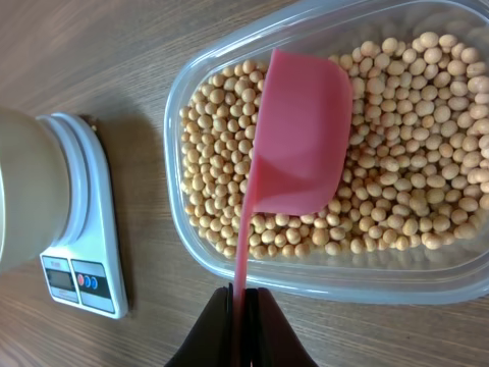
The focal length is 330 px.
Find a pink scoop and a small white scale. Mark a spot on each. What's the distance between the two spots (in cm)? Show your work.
Pink scoop: at (306, 105), depth ≈ 12.0 cm
Small white scale: at (79, 260), depth ≈ 35.2 cm
Gap in the image plane ≈ 22.7 cm
Depth gap = 35.2 - 12.0 = 23.2 cm
Total distance = sqrt(gap in the image plane^2 + depth gap^2) = sqrt(22.7^2 + 23.2^2) = 32.5 cm
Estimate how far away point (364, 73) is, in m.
0.152
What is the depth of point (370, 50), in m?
0.147
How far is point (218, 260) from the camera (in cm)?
16.7
